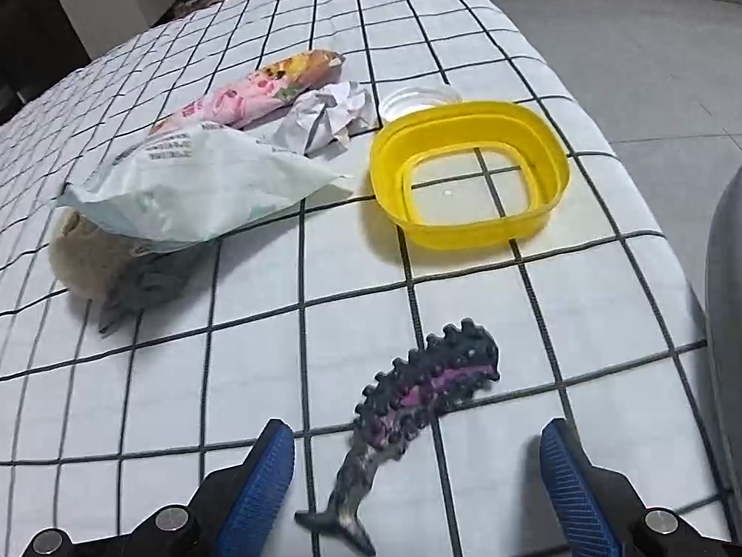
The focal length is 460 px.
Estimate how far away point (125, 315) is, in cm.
16.9
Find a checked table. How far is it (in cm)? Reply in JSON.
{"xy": [238, 383], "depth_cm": 14.4}
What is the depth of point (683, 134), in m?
0.801
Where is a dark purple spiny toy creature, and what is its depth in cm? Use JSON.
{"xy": [415, 405], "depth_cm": 12.1}
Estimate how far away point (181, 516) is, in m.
0.072
